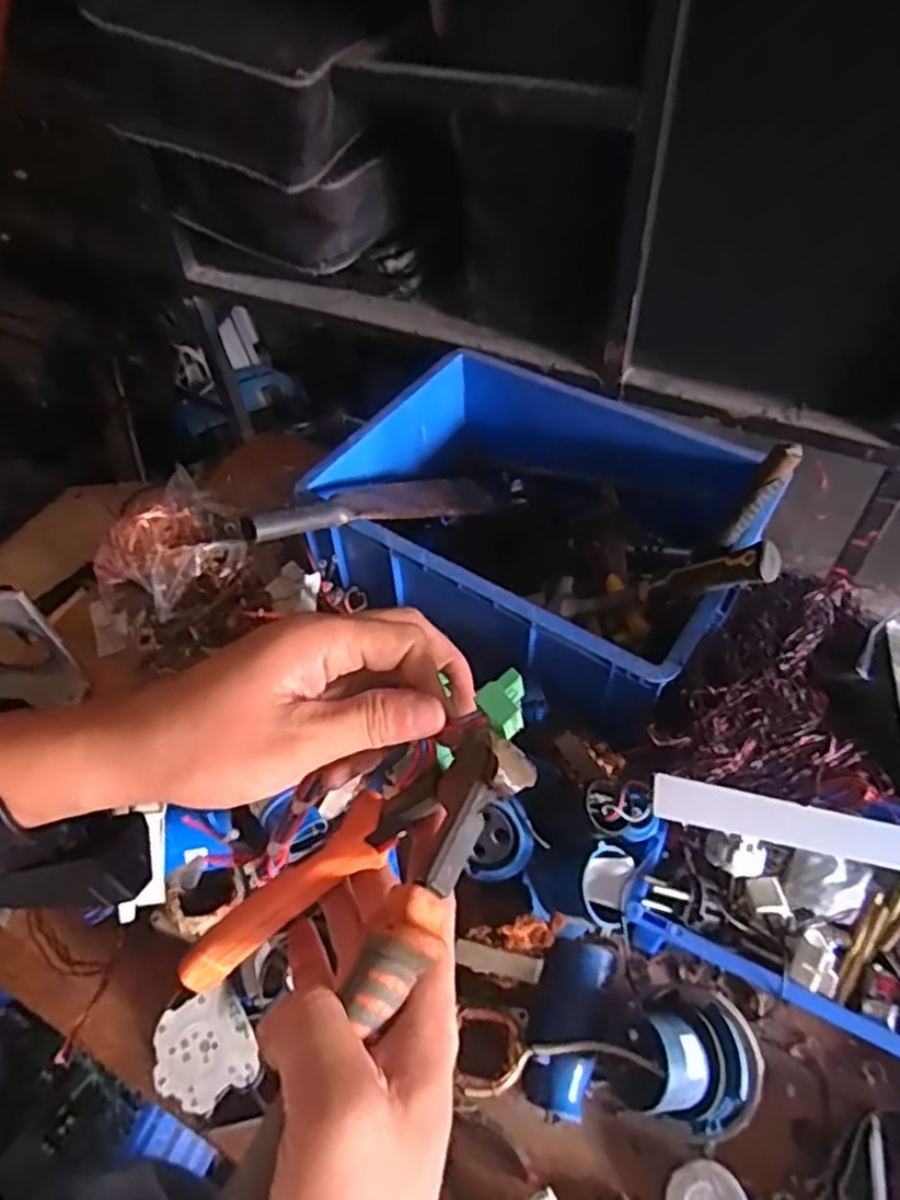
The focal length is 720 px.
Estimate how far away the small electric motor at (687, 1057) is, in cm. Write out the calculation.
Endpoints: (608, 1071), (764, 1071)
Physical size: about 13.1 cm
Size in pixels = 764 - 608 = 156 px
Depth = focal length * physical size / size in pixels = 720 * 13.1 / 156 = 60.5 cm
